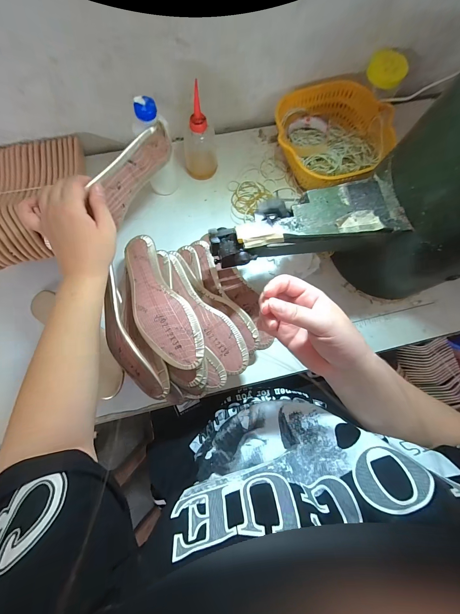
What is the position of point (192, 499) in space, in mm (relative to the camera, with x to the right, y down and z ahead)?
(-34, 172, 238)

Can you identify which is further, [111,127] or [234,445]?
[111,127]

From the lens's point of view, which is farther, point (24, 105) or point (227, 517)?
point (24, 105)

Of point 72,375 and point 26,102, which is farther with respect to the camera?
point 26,102

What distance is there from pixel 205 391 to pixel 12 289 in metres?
0.400

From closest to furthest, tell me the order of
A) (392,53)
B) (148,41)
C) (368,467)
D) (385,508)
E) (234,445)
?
1. (385,508)
2. (368,467)
3. (234,445)
4. (148,41)
5. (392,53)

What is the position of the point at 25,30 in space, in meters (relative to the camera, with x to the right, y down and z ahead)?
(-0.279, -0.377, 0.362)

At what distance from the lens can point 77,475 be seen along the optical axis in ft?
0.875

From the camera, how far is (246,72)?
0.480 meters

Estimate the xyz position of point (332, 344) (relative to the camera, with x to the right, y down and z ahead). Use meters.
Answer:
(0.101, 0.037, 0.263)

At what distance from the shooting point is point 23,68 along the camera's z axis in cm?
39.2

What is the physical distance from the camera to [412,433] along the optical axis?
300 millimetres

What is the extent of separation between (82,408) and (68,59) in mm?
506

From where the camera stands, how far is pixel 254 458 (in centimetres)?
32.4

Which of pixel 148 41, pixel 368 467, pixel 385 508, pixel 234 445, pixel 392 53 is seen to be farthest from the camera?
pixel 392 53

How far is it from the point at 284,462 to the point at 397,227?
1.024 feet

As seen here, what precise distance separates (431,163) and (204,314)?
33.5 centimetres

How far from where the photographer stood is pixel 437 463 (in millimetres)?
254

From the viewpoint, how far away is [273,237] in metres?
0.335

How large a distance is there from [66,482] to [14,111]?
1.847 ft

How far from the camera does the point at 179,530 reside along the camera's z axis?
0.699ft

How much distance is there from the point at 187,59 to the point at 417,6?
0.394m

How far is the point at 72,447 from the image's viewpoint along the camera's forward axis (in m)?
0.298
